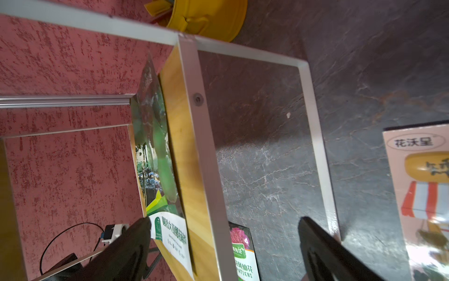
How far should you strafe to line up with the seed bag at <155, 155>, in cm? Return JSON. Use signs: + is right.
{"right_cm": -6.8}

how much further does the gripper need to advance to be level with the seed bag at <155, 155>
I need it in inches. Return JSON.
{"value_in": 2.8}

